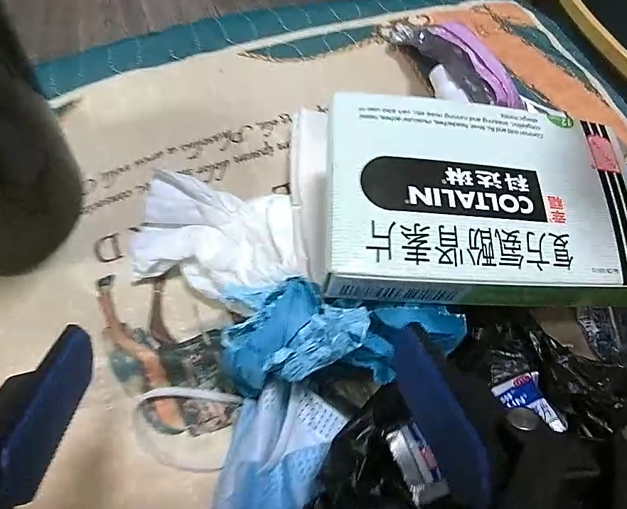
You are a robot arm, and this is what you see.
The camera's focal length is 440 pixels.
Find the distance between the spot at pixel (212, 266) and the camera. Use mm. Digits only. 170
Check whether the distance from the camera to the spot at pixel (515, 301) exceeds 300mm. No.
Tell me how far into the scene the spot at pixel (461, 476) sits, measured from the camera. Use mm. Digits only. 73
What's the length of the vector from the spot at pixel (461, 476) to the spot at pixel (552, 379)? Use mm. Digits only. 76
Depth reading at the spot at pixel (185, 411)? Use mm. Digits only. 152
